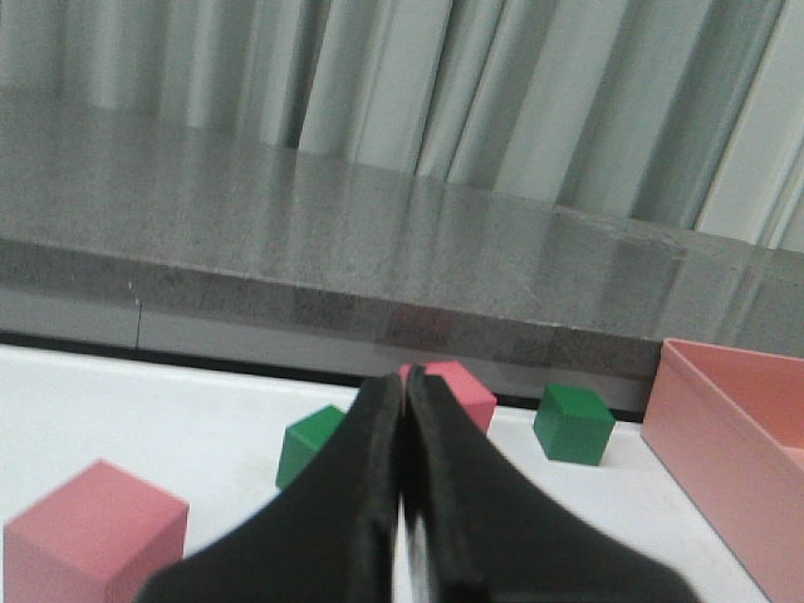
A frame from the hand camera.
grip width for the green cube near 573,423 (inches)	2.5
